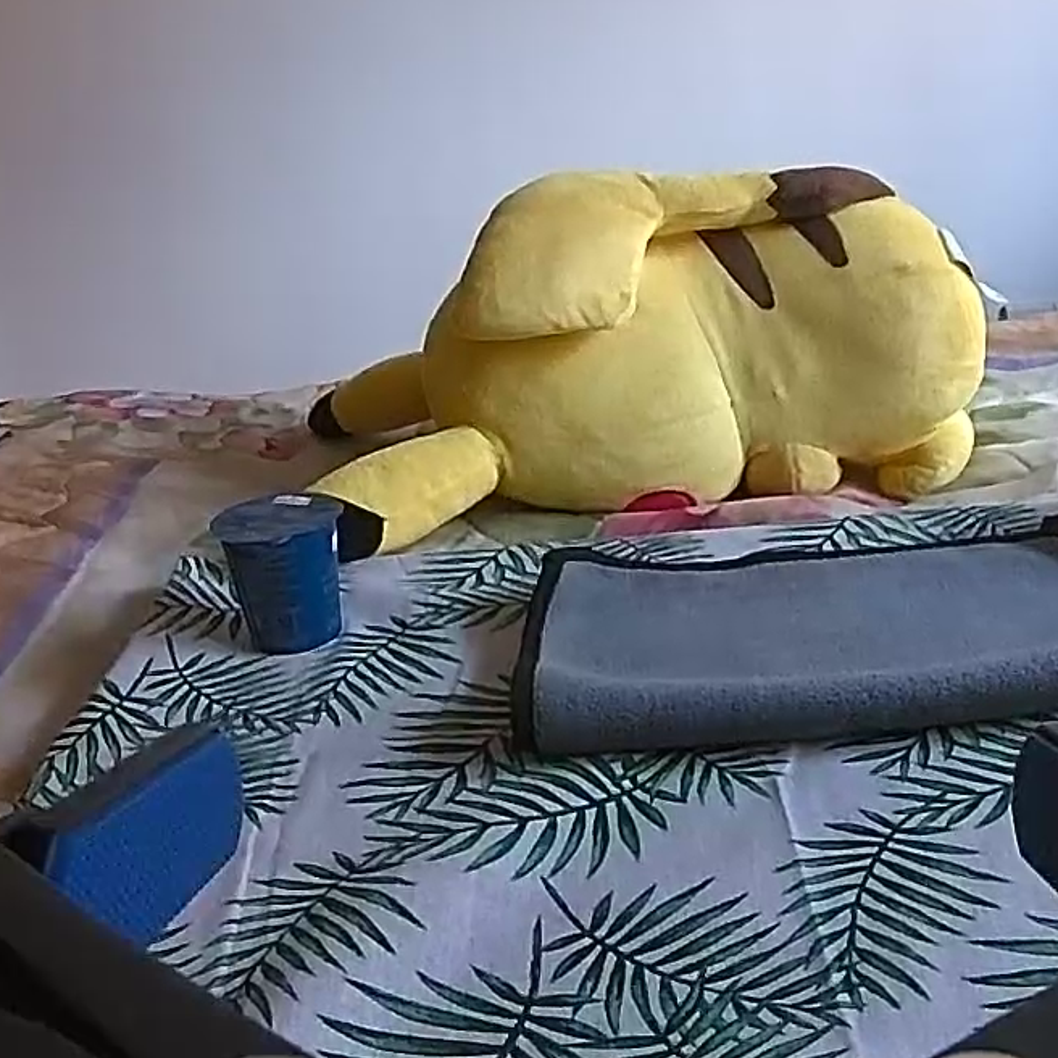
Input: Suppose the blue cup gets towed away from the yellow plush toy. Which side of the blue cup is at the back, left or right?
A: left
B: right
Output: B
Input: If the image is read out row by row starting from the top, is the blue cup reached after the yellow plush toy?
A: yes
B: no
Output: A
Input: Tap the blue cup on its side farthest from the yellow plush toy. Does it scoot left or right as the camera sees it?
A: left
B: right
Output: B
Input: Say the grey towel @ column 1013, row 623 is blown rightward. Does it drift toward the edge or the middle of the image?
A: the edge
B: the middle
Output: A
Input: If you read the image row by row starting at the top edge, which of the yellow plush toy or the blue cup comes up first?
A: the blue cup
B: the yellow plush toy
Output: B
